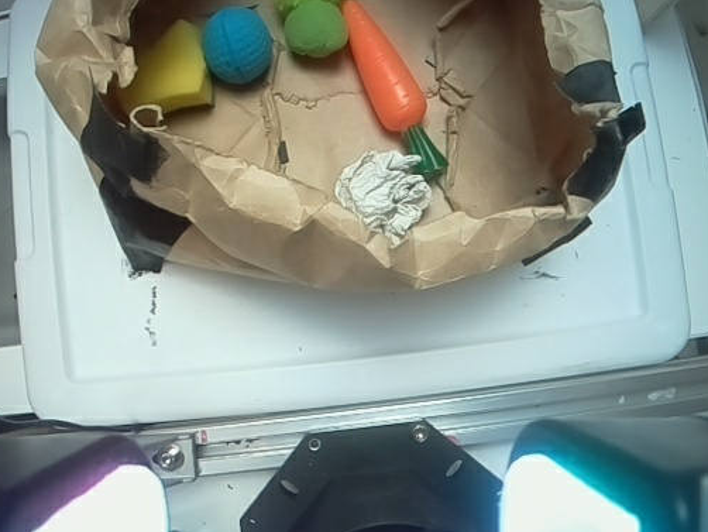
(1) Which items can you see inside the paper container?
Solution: yellow block, blue ball, green toy, toy carrot, crumpled paper
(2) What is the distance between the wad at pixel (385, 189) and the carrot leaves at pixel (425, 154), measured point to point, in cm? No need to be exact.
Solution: 4 centimetres.
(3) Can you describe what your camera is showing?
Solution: A brown paper bag with black tape on its edges sits open on a white plastic surface, holding a few colourful toys and a crumpled white wad, with parts of a gripper at the bottom of the view.
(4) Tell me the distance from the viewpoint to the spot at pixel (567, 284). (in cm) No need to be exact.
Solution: 29 centimetres.
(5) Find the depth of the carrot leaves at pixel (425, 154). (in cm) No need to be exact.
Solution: 28 centimetres.
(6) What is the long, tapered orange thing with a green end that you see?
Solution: a toy carrot
